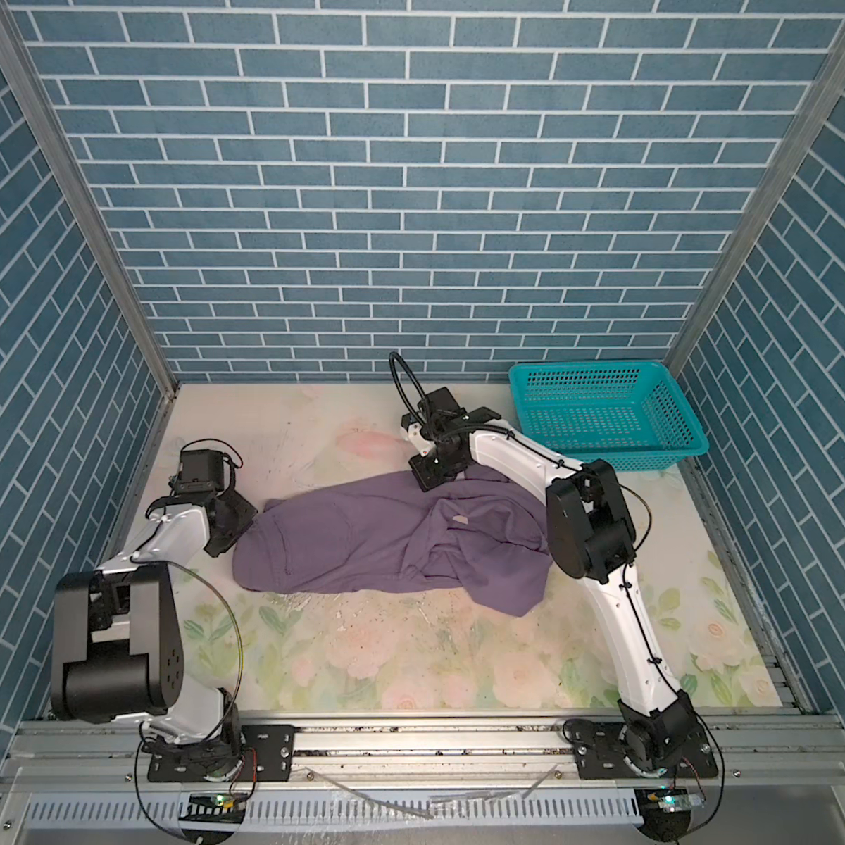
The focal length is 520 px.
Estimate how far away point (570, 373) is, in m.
1.145
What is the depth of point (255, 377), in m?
1.264
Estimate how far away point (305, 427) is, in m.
1.157
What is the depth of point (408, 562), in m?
0.904
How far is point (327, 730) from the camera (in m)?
0.782
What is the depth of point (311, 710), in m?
0.800
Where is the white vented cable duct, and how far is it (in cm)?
(122, 814), 71.1 cm
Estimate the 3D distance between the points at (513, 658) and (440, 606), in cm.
14.3
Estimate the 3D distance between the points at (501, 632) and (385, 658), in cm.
19.8
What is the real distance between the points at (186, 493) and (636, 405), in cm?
97.4
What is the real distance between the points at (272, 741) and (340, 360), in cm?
77.6
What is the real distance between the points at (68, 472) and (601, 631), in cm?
87.4
